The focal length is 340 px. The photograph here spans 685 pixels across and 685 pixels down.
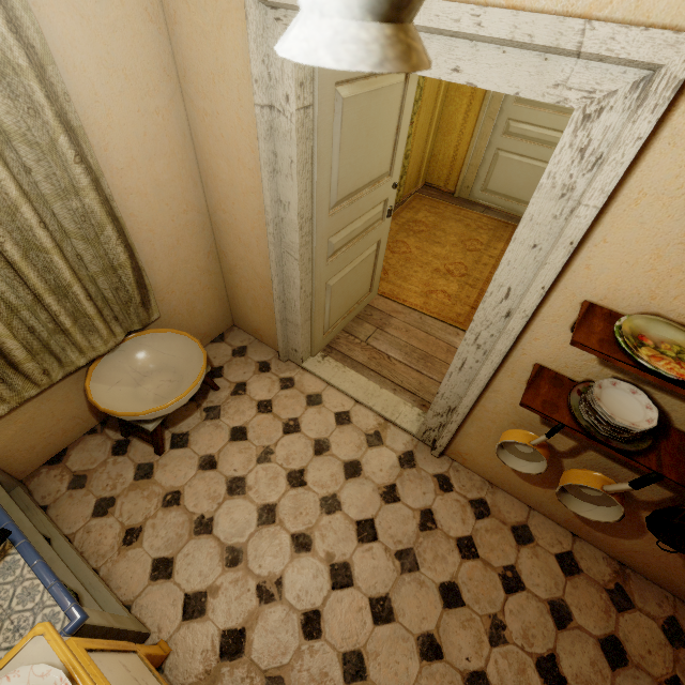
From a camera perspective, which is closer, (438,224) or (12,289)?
(12,289)

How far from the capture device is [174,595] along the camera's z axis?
1856mm

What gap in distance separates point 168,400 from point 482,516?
85.6 inches

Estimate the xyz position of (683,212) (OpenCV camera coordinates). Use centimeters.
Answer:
(104, -40, 105)

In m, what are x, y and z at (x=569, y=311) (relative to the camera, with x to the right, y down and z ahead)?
(0.94, -0.13, 1.41)

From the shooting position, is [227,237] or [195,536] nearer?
[195,536]

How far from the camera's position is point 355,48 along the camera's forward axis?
0.38 m

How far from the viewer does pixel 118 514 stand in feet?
6.89

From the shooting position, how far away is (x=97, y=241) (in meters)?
1.77

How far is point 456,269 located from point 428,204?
165 centimetres

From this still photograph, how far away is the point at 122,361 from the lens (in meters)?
2.31

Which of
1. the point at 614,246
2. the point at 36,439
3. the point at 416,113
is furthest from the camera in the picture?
the point at 416,113

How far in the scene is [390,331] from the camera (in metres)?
3.35

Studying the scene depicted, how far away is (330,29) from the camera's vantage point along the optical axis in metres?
0.38

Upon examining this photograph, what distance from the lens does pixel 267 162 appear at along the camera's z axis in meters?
1.78

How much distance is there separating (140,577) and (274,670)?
870 millimetres

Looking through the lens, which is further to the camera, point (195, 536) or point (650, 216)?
point (195, 536)

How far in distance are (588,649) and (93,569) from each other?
2.72 metres

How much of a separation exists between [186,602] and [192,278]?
2.04 m

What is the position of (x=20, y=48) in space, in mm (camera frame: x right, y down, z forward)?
(-1162, -1061, 1237)

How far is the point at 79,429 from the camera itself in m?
2.38

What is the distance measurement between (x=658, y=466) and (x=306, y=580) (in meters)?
1.78

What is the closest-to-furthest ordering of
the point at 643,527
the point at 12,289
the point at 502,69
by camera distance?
1. the point at 502,69
2. the point at 12,289
3. the point at 643,527
